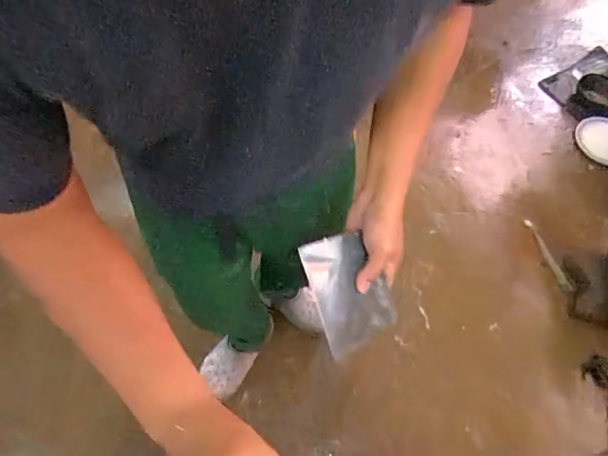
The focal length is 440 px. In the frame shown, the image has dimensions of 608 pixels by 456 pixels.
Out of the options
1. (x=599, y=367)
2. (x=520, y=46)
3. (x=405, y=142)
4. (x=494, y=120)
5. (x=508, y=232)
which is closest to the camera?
(x=405, y=142)

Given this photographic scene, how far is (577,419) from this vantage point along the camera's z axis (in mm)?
1391

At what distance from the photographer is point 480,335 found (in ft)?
5.107

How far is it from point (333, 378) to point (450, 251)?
0.684 meters

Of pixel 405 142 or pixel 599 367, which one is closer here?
pixel 405 142

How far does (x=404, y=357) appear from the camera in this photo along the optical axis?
1.477 m

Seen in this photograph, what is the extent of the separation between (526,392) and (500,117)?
45.74 inches

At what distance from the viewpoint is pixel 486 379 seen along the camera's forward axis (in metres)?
1.477

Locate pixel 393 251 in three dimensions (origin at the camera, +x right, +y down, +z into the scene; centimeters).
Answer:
(10.9, 2.9, 53.6)

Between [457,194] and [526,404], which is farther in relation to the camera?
[457,194]

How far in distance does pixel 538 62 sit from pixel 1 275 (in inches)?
99.93

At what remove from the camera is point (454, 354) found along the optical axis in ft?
4.966

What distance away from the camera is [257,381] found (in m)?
1.320

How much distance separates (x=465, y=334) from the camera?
1.549m

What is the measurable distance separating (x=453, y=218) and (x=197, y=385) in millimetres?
1513

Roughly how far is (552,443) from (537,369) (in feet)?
0.752

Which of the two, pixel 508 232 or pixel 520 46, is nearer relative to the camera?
pixel 508 232

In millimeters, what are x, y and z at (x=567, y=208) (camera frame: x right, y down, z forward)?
(1063, -81, 1776)

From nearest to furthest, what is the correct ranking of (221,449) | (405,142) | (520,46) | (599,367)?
(221,449)
(405,142)
(599,367)
(520,46)

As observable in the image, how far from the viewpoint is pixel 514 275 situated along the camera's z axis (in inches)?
65.08

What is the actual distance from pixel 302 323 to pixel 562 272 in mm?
984

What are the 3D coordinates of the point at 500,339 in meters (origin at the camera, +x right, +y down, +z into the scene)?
(0.691, 0.393, 1.550)

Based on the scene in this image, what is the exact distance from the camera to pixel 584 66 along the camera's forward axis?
7.376 feet
